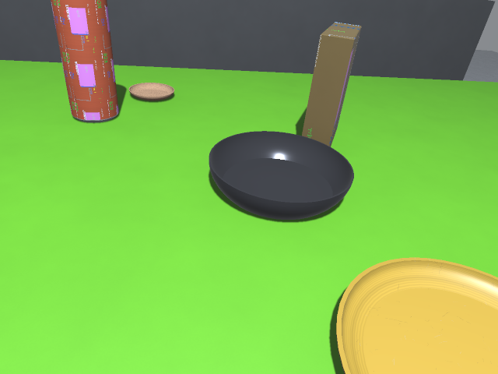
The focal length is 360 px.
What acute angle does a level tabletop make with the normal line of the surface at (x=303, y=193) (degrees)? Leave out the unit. 90
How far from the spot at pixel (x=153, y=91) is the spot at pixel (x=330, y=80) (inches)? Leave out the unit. 11
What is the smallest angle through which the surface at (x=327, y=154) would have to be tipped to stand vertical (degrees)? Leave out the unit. 16
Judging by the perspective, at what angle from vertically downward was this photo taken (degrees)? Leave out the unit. 58
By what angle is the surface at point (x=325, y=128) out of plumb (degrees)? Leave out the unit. 0
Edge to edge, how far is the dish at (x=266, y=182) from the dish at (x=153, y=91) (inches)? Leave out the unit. 7
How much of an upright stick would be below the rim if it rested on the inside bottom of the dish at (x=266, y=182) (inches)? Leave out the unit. 1
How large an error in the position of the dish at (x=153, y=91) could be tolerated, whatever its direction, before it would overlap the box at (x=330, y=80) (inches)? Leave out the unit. 8
